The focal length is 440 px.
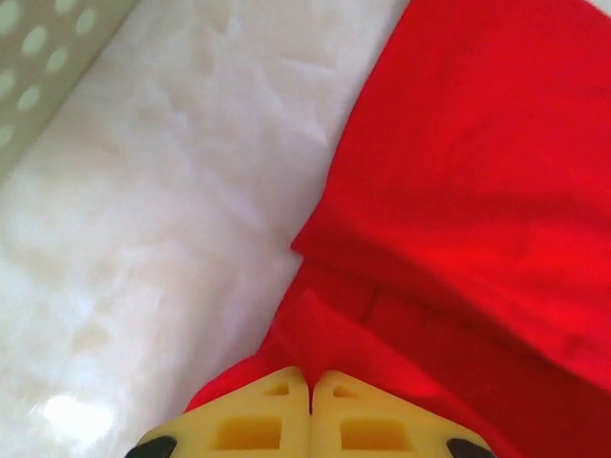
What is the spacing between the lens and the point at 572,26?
0.18 metres

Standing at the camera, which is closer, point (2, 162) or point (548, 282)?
point (2, 162)

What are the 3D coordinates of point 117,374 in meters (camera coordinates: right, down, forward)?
(-0.069, 0.054, 0.160)

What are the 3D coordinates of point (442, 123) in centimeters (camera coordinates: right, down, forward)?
(5.4, -4.1, 17.2)

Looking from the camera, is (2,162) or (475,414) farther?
(475,414)

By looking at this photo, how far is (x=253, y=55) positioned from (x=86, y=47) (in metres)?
0.06

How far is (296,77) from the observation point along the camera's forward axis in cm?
16.7

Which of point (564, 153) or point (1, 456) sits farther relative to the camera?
point (564, 153)

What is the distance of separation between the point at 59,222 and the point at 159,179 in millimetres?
39

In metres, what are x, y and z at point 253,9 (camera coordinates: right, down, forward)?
(-0.020, -0.083, 0.164)

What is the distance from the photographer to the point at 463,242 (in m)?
0.17

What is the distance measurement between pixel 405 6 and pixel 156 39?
9.6 centimetres

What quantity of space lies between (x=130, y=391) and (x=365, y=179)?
11.9 cm

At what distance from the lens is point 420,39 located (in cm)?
17.1

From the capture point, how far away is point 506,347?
16.9cm

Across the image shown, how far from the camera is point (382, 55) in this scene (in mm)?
170

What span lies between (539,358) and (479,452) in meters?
0.13

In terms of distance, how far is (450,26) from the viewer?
172 mm

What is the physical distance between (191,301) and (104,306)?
0.03 m

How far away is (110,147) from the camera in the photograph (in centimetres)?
15.9

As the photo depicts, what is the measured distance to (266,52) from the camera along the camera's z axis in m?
0.17
